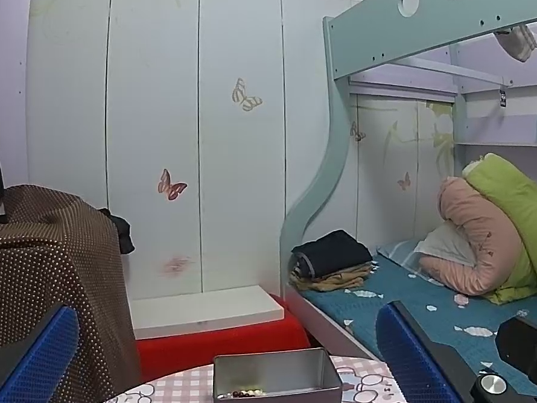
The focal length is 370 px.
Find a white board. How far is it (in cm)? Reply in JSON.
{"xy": [239, 22], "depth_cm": 160.3}
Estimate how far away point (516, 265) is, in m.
1.150
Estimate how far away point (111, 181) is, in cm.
155.6
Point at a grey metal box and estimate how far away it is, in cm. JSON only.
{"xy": [300, 383], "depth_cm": 46.1}
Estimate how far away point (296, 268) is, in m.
1.625
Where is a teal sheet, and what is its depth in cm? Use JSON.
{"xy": [467, 329], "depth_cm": 104.0}
